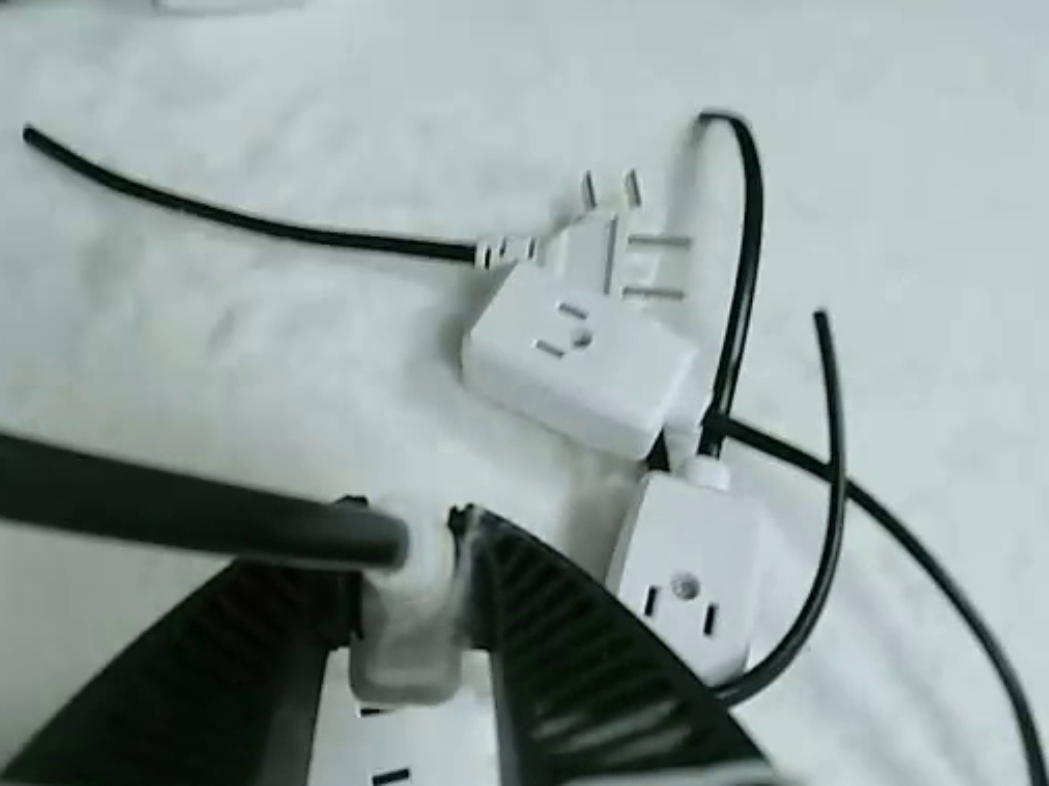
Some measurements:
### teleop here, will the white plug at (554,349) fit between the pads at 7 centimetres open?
Yes

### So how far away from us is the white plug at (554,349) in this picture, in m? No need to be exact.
0.22 metres

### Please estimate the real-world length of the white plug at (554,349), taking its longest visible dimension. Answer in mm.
48 millimetres

